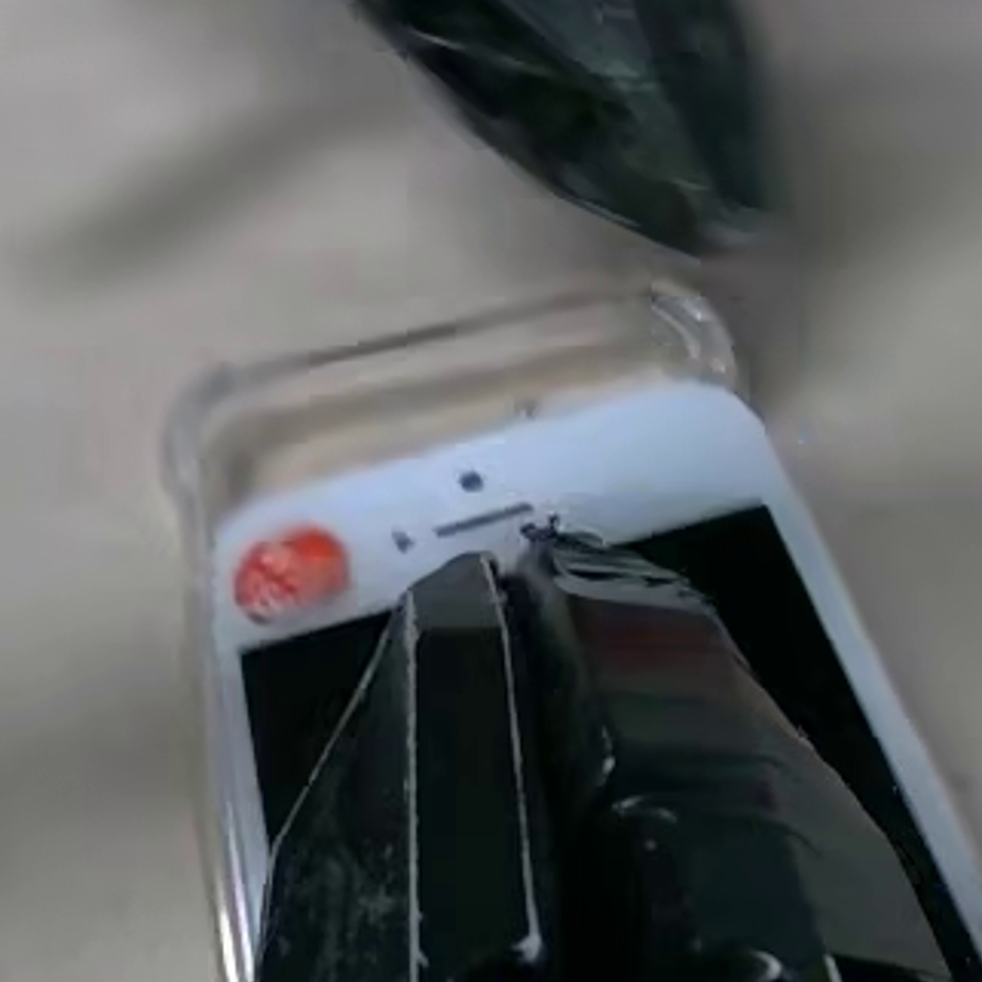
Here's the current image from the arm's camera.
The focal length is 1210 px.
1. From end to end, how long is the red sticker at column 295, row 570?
11 mm
